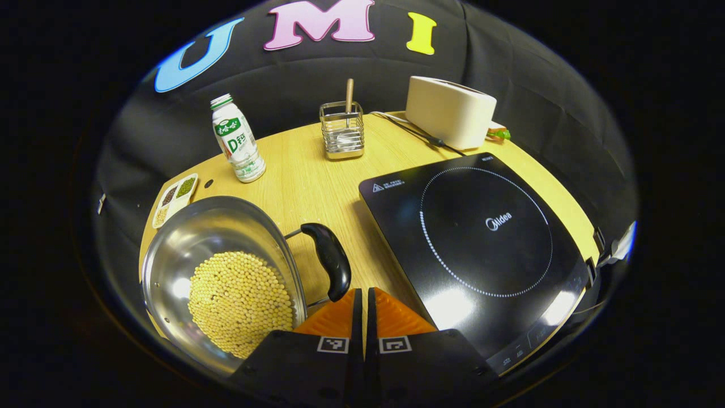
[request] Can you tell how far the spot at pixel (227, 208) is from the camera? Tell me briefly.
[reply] The camera is separated from the spot at pixel (227, 208) by 16.5 centimetres.
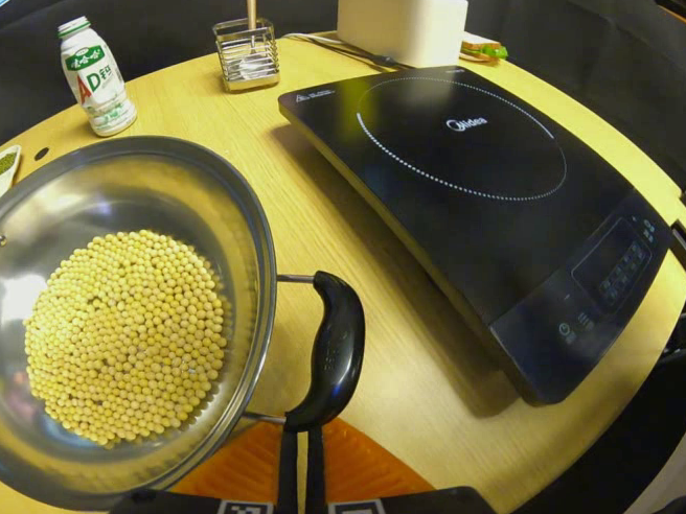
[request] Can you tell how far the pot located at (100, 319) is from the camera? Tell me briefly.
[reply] The camera is separated from the pot located at (100, 319) by 18.3 centimetres.
